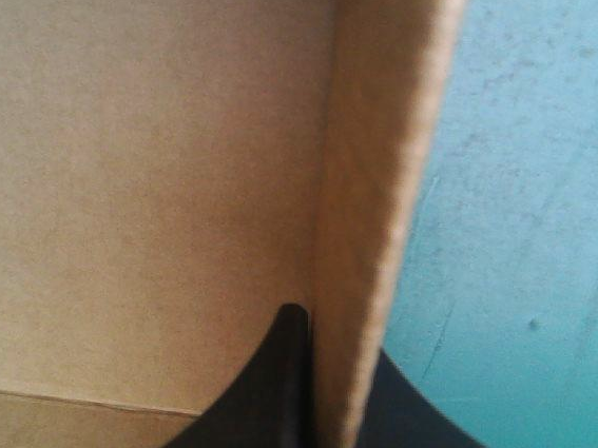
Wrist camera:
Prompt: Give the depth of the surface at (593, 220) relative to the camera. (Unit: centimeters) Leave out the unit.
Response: 19.1

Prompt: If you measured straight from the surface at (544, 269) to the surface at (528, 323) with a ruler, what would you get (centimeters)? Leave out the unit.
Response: 2.2

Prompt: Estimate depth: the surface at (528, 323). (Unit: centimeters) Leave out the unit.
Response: 19.9

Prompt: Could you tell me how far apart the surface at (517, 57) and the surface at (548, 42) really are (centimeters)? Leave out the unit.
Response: 1.2

